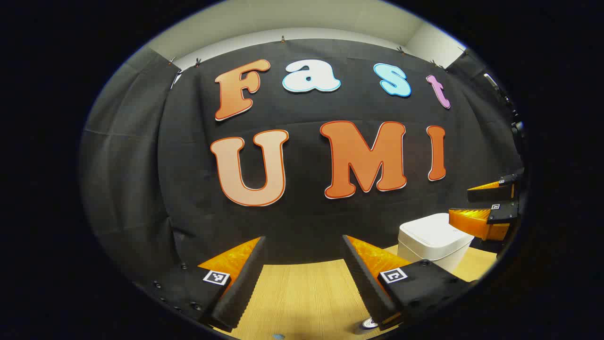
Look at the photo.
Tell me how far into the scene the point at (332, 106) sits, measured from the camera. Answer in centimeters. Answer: approximately 46.9 cm
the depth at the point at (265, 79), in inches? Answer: approximately 18.7 in
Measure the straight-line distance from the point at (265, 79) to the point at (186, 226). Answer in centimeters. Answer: approximately 77.4 cm
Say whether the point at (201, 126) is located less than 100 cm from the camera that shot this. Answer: yes
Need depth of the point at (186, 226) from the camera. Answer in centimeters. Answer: approximately 47.6 cm
